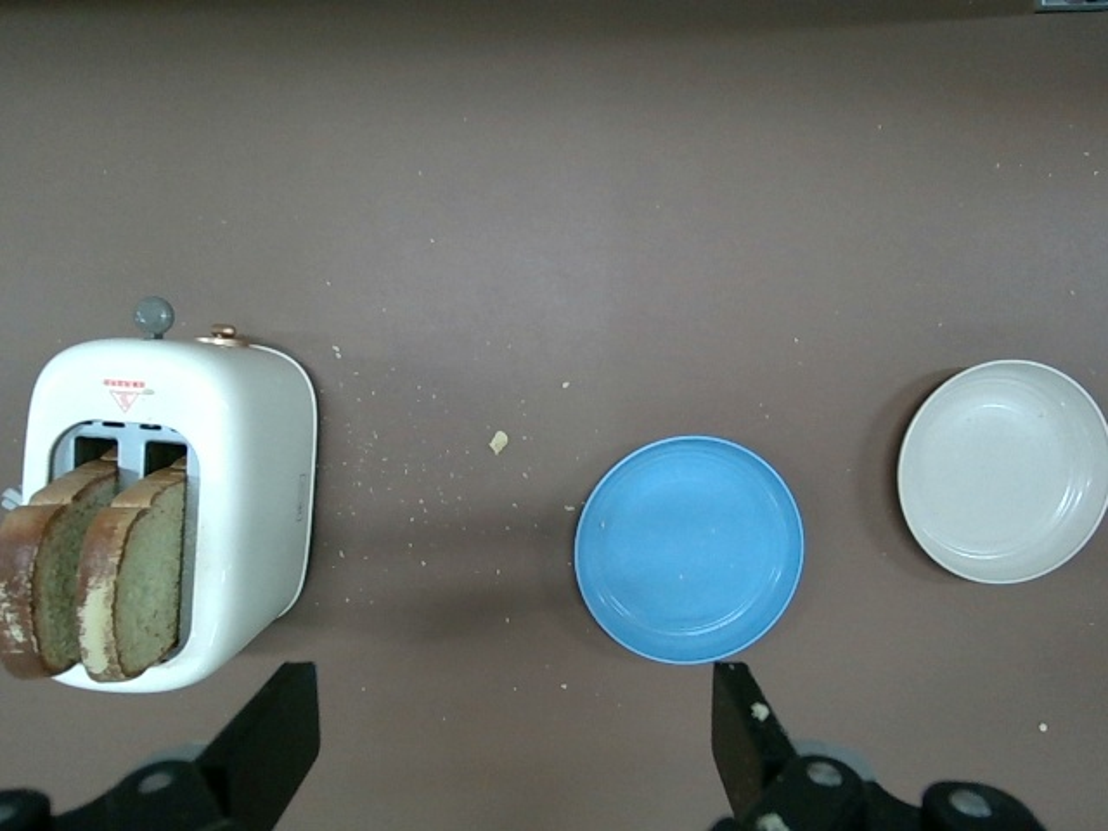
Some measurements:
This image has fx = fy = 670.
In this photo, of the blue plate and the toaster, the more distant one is the blue plate.
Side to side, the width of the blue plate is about 0.198 m.
